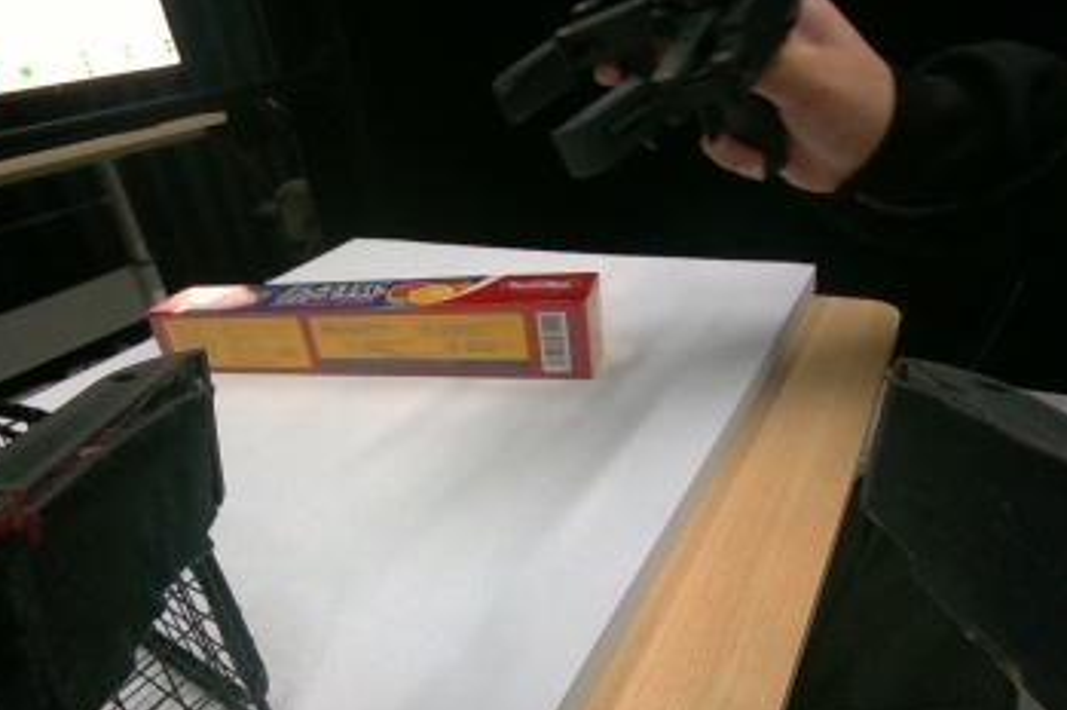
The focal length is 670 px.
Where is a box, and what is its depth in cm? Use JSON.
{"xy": [450, 325], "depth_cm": 43.3}
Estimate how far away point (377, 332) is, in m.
0.453
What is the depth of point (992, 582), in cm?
7.3
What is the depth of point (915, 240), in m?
0.371
